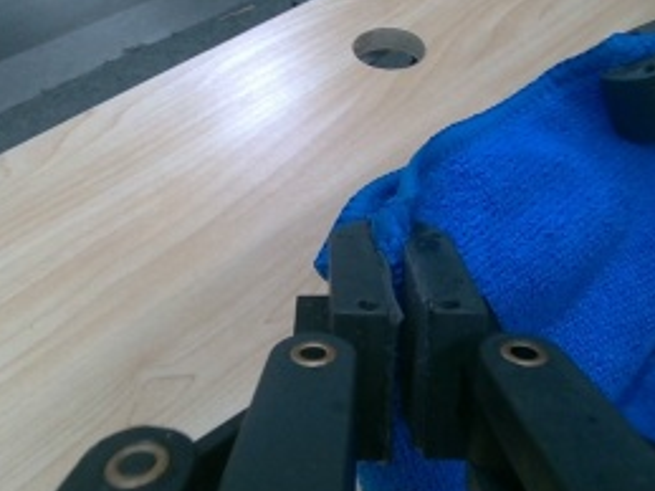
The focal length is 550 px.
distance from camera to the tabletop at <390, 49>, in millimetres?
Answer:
Somewhere near 372 mm.
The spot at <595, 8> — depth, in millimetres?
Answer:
About 398 mm from the camera.
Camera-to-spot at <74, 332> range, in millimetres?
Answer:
I'd estimate 239 mm.
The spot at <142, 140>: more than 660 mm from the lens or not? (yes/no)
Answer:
no
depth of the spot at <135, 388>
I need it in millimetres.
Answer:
It's about 223 mm away.
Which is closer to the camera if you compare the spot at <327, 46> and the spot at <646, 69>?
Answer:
The spot at <646, 69> is closer to the camera.
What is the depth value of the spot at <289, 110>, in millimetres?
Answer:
Around 330 mm.
